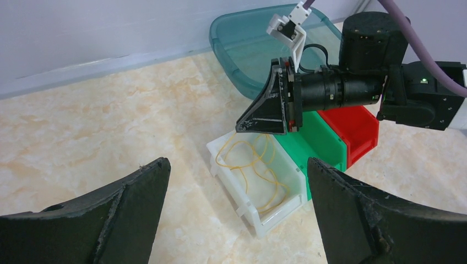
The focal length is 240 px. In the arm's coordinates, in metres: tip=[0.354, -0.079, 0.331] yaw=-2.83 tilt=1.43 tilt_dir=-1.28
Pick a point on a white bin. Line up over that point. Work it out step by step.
White bin: at (248, 207)
Where the gripper would land: (209, 238)
Gap right in the image ≈ 0.056 m
Gap up in the image ≈ 0.036 m
Image right, in the arm's axes = (cos(yaw), sin(yaw)) = (cos(-2.83), sin(-2.83)) = (-0.952, -0.307)
Image up, in the arm's axes = (-sin(yaw), cos(yaw)) = (0.307, -0.952)
Move = gap right × image right + gap up × image up = 0.056 × (-0.952, -0.307) + 0.036 × (0.307, -0.952) = (-0.042, -0.051) m
New position = tip + move = (0.354, -0.079) + (-0.042, -0.051) = (0.312, -0.130) m
Distance to move = √((-0.042)² + (-0.051)²) = 0.066 m
Lined up to begin with (within 0.02 m)? 0.066 ≥ 0.02, so no
